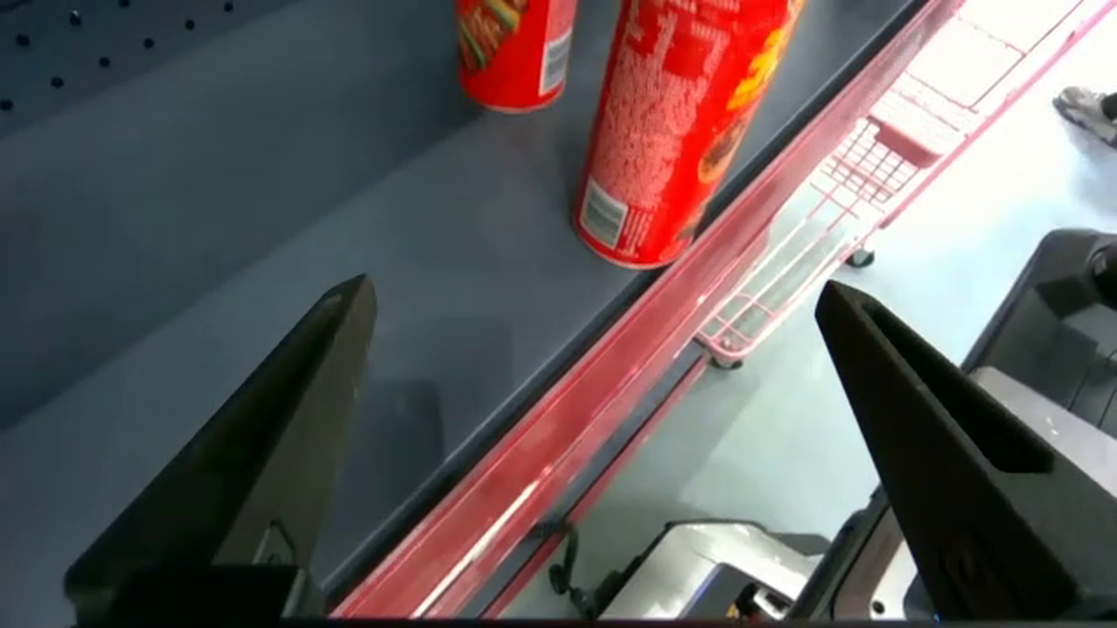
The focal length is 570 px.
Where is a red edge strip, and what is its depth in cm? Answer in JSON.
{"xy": [428, 576], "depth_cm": 23.5}
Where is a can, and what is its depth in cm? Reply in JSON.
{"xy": [695, 54], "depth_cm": 19.6}
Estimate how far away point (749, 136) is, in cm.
34.8
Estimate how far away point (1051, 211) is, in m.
1.781
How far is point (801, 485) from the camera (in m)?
1.259
